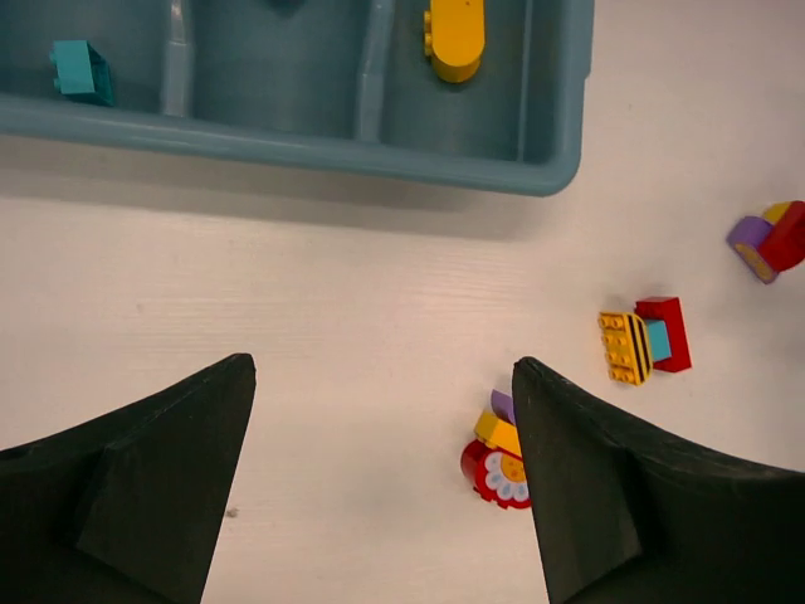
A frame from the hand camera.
**Is the teal brick positioned to the left or right of the gripper in this frame?**
left

**Approach-axis distance from fingertips to the teal brick, please. Measure in cm.**
22.2 centimeters

